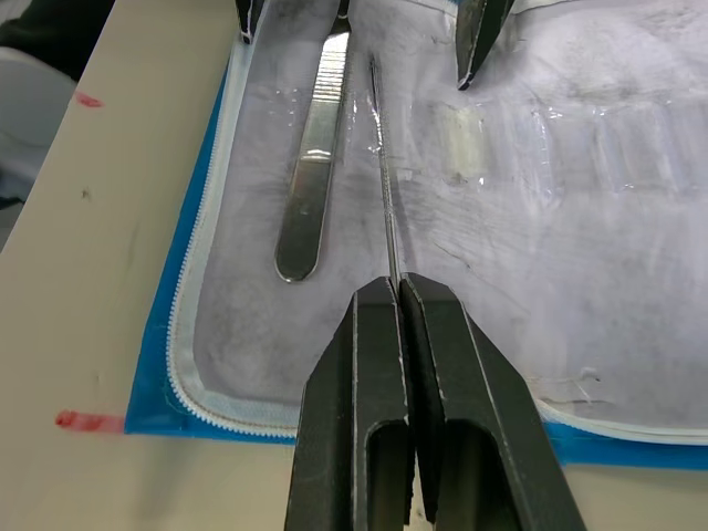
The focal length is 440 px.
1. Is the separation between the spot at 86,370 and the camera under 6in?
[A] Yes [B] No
A
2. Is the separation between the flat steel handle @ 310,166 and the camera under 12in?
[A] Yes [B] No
A
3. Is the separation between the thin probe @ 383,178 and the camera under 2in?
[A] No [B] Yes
A
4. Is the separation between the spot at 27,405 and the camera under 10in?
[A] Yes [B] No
A
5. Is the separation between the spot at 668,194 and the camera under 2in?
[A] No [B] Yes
A
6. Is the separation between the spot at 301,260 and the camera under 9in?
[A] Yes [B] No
A
